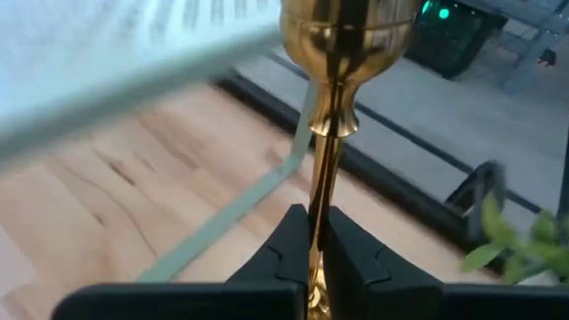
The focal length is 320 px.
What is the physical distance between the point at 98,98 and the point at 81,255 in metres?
0.16

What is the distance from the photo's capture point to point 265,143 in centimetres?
31.3

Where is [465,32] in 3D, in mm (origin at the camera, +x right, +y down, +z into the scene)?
(1365, -956, 2406)

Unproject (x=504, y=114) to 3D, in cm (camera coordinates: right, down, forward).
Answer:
(160.3, -33.0, 232.1)

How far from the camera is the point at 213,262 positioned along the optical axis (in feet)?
0.72

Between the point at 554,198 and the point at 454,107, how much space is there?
0.82 m

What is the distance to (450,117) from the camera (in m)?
2.15

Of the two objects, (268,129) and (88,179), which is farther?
(268,129)

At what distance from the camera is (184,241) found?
8.91 inches

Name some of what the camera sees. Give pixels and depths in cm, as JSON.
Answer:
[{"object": "gold candle stick holder", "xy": [335, 26], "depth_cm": 7.0}]

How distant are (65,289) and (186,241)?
0.246 ft

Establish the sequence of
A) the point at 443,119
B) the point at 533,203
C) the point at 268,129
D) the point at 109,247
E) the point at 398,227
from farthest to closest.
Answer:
the point at 443,119 > the point at 533,203 > the point at 268,129 > the point at 398,227 > the point at 109,247

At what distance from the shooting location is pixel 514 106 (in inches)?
95.87

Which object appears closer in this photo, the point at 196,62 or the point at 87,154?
the point at 196,62

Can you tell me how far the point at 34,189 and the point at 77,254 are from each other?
6.8 cm

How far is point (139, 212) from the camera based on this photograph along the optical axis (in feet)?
0.77

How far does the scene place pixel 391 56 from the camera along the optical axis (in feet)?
0.25

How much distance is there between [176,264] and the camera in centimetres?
21.4
